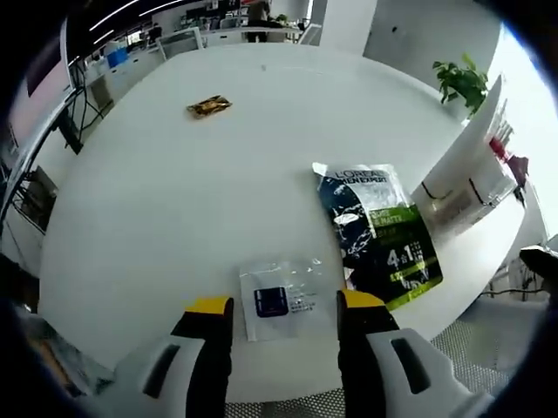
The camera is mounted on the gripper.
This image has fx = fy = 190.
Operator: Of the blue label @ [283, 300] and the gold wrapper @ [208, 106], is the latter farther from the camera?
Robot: Yes.
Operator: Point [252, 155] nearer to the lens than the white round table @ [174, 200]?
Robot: No.
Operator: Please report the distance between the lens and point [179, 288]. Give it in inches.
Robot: 4.8 in.
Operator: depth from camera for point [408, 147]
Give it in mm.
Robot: 245 mm.
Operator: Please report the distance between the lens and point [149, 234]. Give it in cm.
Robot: 14.1 cm.
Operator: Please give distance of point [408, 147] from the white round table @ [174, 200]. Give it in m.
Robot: 0.344 m.
